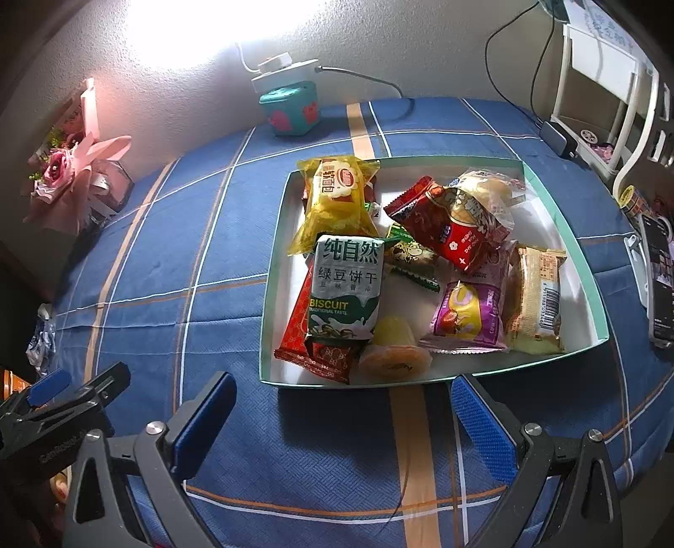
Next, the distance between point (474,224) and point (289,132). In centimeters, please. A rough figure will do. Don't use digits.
thirty-six centimetres
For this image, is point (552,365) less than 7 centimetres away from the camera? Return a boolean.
false
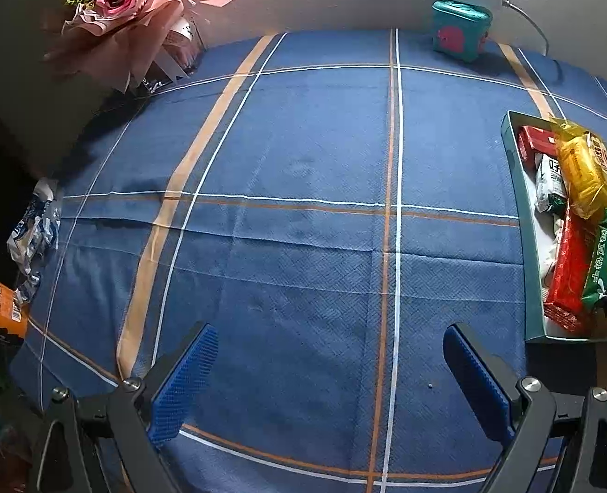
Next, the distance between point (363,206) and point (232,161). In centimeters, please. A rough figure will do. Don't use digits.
fifteen centimetres
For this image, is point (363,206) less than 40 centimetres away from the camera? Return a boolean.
true
